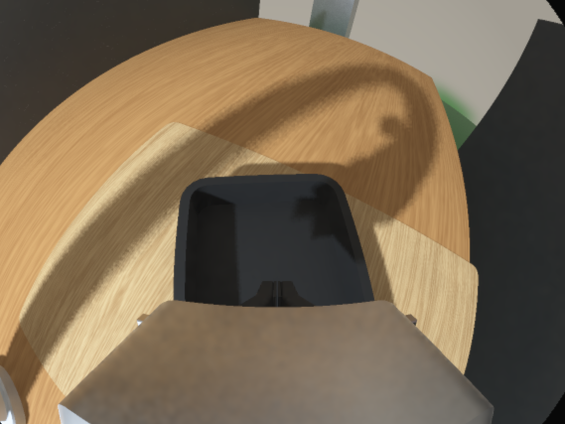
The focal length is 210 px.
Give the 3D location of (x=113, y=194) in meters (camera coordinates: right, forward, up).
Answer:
(-0.177, 0.176, 0.018)

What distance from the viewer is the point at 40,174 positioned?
0.17 meters

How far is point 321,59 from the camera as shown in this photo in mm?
430

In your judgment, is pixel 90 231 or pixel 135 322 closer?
pixel 135 322

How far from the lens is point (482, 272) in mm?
398

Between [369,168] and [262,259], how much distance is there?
168 mm

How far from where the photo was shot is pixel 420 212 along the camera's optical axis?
0.22 metres

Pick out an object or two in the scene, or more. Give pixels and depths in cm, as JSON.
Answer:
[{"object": "tray", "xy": [268, 240], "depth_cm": 17.4}]

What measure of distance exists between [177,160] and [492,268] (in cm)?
72.2

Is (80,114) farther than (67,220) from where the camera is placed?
Yes

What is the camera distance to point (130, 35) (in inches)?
13.08

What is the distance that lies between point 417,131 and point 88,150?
52.8 centimetres

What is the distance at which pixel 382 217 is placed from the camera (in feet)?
0.67

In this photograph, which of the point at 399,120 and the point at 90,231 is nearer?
the point at 90,231

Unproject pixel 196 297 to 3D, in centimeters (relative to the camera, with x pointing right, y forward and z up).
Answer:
(-6.4, 14.2, -6.4)

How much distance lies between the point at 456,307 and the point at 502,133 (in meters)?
0.77

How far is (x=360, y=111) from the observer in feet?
1.02

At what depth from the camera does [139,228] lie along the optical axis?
0.16m
